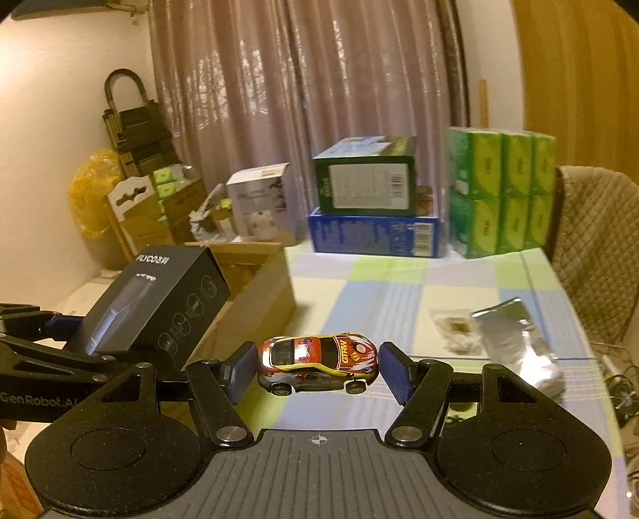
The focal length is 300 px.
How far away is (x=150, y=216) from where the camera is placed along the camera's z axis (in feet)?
3.770

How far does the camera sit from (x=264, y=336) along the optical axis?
1.361 feet

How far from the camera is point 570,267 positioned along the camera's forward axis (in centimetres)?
57.8

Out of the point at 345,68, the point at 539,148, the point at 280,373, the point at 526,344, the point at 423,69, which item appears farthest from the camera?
the point at 345,68

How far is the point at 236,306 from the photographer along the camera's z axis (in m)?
0.344

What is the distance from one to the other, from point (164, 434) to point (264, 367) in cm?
7.2

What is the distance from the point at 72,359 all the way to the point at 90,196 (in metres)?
1.598

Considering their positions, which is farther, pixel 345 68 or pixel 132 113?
pixel 132 113

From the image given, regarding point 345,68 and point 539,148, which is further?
point 345,68

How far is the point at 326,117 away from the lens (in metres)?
1.443

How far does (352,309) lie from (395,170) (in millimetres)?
270

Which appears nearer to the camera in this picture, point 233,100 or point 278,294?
point 278,294

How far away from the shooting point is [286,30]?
116.7 centimetres

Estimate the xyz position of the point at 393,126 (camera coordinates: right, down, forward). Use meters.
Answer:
(0.385, -0.774, 1.370)

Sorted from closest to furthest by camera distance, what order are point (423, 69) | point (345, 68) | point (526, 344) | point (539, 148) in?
1. point (526, 344)
2. point (539, 148)
3. point (423, 69)
4. point (345, 68)

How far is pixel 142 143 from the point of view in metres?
1.560

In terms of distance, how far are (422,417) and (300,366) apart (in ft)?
0.226

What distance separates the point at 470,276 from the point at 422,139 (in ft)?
3.567

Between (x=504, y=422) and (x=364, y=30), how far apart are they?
1687 millimetres

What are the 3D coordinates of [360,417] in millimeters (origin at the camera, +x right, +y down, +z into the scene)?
(49, 170, 331)

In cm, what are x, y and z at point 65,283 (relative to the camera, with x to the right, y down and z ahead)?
(-143.7, 4.1, 123.8)

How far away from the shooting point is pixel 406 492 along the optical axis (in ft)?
0.132

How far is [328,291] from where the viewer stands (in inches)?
22.03
